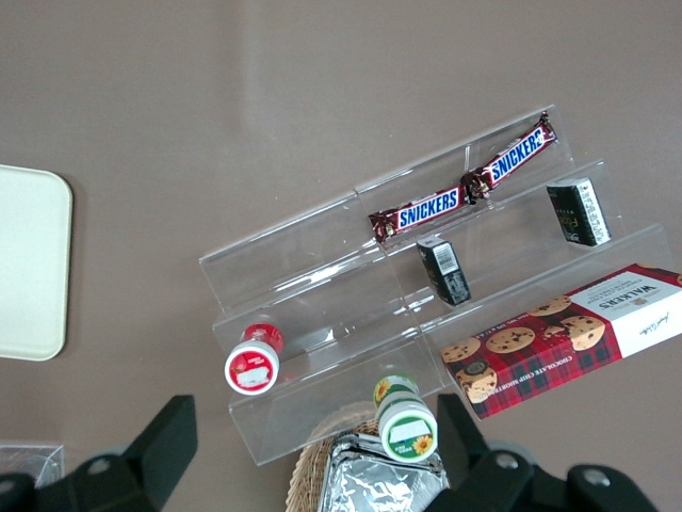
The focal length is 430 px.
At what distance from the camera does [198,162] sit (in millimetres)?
559

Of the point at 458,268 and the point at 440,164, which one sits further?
the point at 440,164

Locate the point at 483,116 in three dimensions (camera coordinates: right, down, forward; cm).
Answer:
(18.4, -18.4, 57.4)

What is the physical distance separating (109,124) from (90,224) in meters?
0.13

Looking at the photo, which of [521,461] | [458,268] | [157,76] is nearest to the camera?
[521,461]

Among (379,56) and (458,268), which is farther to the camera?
(379,56)

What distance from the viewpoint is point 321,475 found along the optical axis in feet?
1.90

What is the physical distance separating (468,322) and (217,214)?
0.35 m

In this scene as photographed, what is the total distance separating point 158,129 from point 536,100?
50.4 cm

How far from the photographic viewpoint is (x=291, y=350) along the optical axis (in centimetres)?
59.9

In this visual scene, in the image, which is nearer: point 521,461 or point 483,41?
point 521,461

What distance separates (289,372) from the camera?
0.55 metres

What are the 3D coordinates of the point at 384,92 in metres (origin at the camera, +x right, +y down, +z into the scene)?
(0.048, -0.213, 0.561)

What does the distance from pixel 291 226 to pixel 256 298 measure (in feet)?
0.36

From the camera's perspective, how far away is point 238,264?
574 millimetres

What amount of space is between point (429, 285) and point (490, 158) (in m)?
0.19

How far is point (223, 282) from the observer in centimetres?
57.8

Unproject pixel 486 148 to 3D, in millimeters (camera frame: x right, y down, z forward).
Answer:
(189, -142, 577)

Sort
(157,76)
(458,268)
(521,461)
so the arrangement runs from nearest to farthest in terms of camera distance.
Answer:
1. (521,461)
2. (458,268)
3. (157,76)

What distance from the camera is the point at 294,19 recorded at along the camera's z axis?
543mm

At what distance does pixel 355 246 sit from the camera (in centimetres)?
58.2

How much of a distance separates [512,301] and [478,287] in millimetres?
92

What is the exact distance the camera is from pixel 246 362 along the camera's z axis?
1.275ft
